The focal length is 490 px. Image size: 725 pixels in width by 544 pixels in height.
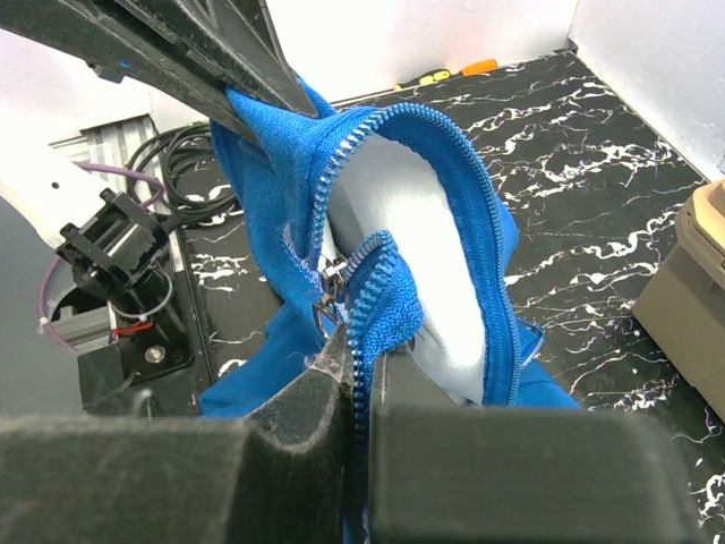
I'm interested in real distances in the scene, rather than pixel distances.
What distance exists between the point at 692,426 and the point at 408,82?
0.674 m

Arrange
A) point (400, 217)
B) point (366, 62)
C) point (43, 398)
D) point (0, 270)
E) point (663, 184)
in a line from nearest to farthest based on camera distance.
point (400, 217), point (43, 398), point (0, 270), point (663, 184), point (366, 62)

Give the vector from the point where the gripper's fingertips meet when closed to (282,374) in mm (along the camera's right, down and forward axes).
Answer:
(-81, 82, 342)

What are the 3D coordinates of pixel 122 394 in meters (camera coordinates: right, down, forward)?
(-0.242, 0.125, 0.511)

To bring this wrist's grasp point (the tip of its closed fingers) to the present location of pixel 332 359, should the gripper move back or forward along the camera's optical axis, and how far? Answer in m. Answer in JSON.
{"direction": "back", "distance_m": 0.040}

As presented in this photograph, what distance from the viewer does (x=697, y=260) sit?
1.314 ft

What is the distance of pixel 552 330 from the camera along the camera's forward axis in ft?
1.776

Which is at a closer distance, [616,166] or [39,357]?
[39,357]

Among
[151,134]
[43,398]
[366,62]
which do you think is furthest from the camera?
[366,62]

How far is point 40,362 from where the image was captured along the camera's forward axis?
53.8 centimetres

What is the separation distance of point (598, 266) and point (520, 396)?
0.222m

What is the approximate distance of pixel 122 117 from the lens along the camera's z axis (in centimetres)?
74.5

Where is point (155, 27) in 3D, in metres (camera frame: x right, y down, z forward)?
(-0.055, -0.065, 0.135)

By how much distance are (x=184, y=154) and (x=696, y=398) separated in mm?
712

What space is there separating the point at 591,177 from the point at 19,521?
0.746 m

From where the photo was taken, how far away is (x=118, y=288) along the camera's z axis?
0.472 metres

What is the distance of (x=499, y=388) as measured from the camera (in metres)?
0.169

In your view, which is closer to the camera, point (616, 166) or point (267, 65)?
point (267, 65)

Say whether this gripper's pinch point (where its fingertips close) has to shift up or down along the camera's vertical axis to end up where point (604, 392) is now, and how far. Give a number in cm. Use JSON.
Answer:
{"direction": "down", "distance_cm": 10.8}

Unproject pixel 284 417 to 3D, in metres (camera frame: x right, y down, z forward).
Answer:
(-0.012, 0.023, 0.078)

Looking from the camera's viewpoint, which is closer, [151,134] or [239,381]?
[239,381]

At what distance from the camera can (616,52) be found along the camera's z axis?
0.788m

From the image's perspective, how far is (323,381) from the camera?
97mm

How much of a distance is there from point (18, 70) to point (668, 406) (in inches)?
34.15

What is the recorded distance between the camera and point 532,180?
2.206ft

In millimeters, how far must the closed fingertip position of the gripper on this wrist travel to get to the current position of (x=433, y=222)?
40

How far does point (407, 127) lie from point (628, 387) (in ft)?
1.572
